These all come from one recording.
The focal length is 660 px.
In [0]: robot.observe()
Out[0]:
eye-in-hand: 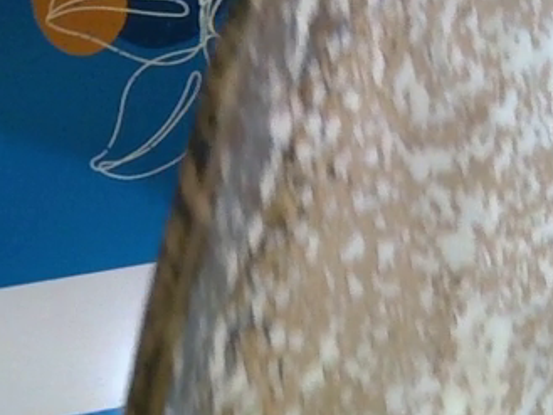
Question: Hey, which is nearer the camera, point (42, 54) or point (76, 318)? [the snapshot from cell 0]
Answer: Point (42, 54) is nearer.

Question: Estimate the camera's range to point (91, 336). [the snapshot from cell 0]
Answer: 50.0 cm from the camera.

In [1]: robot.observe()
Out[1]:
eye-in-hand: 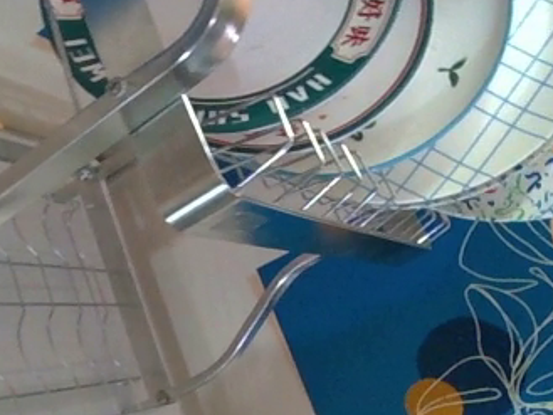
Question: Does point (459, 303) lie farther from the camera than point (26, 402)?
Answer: Yes.

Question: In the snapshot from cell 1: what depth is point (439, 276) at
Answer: About 74.6 cm.

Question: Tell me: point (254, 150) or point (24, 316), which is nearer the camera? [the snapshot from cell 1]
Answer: Point (254, 150) is nearer.

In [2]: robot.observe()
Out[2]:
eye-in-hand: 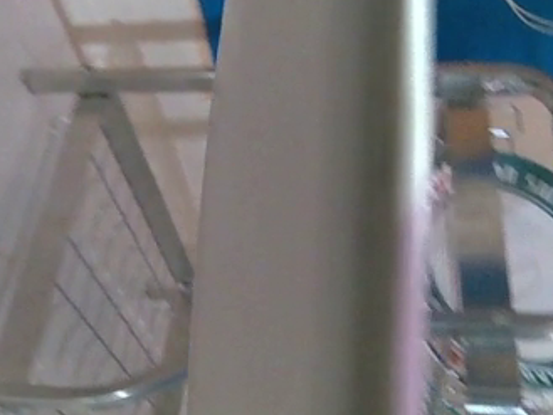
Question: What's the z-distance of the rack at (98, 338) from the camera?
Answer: Roughly 59.8 cm from the viewpoint.

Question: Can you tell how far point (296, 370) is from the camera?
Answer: Close to 5.3 cm.

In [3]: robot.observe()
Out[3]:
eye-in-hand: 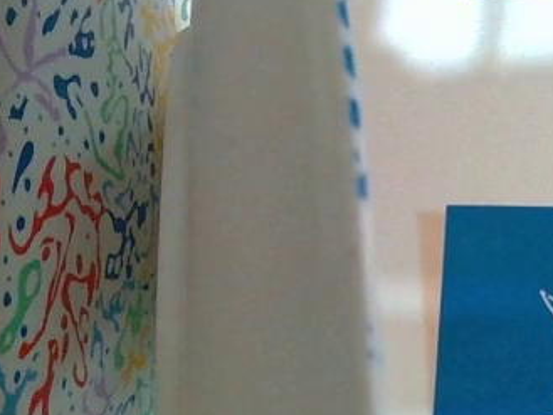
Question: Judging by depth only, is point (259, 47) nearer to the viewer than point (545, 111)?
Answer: Yes.

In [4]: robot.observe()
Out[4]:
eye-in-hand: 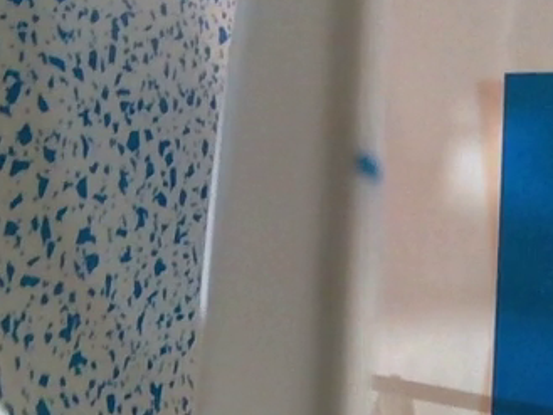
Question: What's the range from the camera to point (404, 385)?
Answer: Approximately 62.3 cm.

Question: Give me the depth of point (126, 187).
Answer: Maybe 21.1 cm.

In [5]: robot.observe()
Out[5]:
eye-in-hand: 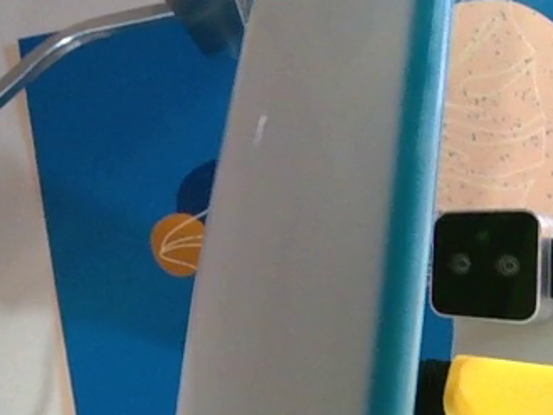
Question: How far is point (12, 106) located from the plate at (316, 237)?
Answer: Just about 65.4 cm.

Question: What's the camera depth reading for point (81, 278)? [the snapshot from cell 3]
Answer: It's about 15.2 cm away.

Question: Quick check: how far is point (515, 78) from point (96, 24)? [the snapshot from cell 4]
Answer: About 31.1 cm apart.

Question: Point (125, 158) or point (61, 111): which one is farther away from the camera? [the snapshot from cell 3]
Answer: Point (125, 158), by depth.

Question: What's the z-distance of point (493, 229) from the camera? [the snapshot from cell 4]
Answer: The depth is 49.4 cm.

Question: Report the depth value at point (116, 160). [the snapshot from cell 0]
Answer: Roughly 45.7 cm from the viewpoint.

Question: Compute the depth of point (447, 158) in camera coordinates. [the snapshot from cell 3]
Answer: Somewhere near 39.2 cm.

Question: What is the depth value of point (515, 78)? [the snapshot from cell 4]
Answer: Roughly 42.6 cm from the viewpoint.

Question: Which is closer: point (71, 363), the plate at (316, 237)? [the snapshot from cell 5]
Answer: Going with the plate at (316, 237).

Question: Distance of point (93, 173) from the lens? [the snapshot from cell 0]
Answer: That's 45.6 cm.

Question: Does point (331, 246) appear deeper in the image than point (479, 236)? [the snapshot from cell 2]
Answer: No.

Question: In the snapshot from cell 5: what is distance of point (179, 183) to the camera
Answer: That's 64.0 cm.

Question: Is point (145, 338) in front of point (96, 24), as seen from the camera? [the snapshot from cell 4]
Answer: No.

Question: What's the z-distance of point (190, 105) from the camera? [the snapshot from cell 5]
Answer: Depth: 63.9 cm.

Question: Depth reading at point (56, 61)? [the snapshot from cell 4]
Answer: Estimated at 17.3 cm.

